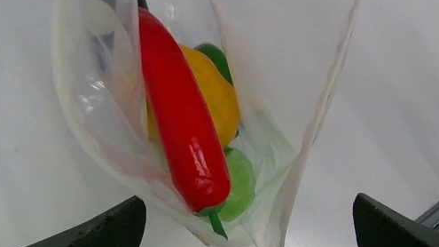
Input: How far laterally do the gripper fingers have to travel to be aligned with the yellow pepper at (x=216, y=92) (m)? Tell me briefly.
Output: Best guess: 0.02 m to the left.
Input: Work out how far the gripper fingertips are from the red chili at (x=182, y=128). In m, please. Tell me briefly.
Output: roughly 0.05 m
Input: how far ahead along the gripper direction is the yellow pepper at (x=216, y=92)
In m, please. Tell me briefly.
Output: Something like 0.10 m.
